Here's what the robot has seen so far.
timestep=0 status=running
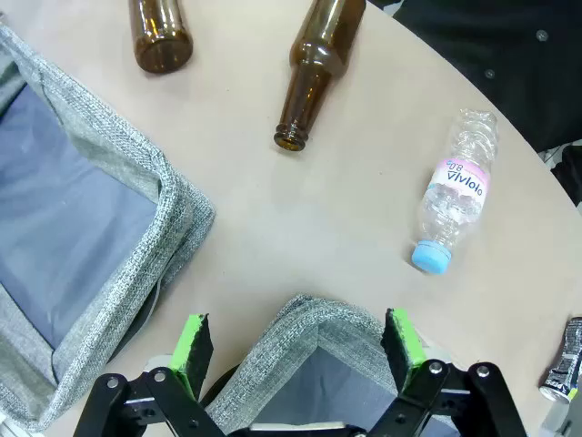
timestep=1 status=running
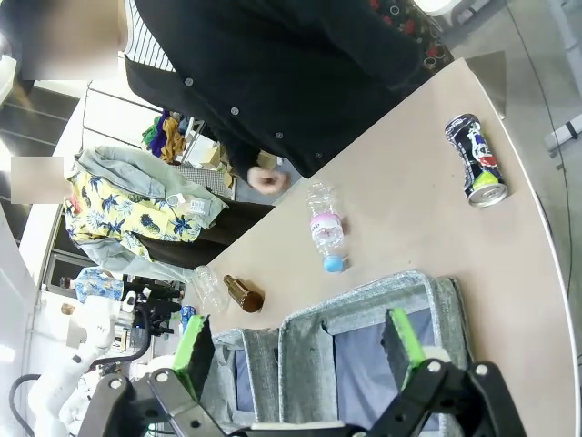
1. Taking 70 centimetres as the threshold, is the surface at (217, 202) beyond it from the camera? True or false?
True
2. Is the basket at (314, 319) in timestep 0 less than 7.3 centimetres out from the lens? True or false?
False
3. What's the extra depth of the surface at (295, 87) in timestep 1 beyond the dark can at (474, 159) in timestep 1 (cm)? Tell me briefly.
By about 19.7 centimetres.
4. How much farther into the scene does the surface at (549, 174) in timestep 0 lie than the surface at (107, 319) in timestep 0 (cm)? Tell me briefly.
Roughly 18.8 centimetres farther from the camera.
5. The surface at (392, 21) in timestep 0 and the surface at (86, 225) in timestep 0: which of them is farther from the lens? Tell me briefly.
the surface at (392, 21) in timestep 0
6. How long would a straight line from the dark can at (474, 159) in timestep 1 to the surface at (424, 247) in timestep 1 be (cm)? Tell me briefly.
It's about 14.4 centimetres.
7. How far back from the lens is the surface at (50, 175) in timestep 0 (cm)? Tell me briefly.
Close to 24.2 centimetres.
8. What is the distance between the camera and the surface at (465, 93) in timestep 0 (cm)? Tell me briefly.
I'd estimate 33.1 centimetres.
